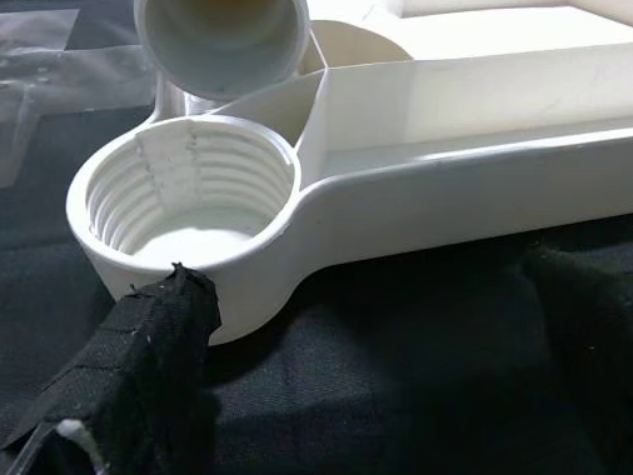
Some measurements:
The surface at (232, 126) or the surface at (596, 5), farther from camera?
the surface at (596, 5)

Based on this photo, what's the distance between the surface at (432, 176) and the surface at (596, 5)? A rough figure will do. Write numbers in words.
two hundred twenty-eight millimetres

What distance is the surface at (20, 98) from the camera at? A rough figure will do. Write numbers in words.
two hundred seven millimetres

